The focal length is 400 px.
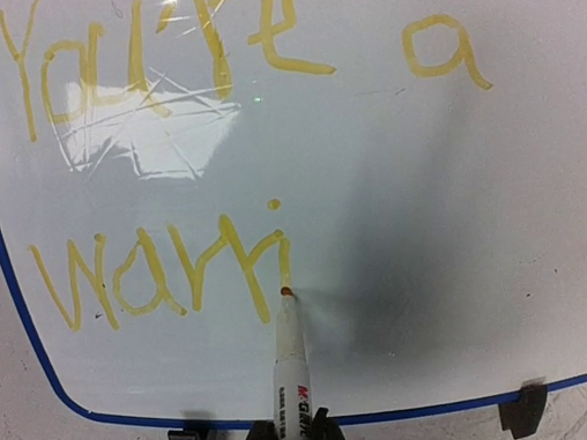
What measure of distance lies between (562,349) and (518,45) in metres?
0.134

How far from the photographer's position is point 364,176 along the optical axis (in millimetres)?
123

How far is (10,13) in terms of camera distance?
0.327ft

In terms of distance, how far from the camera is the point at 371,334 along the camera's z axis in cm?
14.5

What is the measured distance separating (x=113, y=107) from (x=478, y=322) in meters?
0.156

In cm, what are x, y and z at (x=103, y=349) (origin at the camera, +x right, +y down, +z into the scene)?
(-8.0, 5.3, 14.7)

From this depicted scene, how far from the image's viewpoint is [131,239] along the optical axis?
13.0 cm

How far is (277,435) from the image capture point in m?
0.086

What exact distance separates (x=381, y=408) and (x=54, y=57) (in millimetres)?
188

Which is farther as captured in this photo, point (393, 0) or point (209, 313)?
point (209, 313)

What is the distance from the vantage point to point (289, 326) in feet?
0.406

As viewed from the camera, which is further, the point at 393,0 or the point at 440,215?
the point at 440,215

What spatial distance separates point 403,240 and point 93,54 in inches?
4.67

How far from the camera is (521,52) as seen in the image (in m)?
0.107

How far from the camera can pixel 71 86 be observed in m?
0.110

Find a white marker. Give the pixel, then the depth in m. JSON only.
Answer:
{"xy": [291, 404], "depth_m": 0.094}

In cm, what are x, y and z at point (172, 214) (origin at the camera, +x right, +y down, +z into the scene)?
(-3.9, -0.2, 12.6)

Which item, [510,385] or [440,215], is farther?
[510,385]
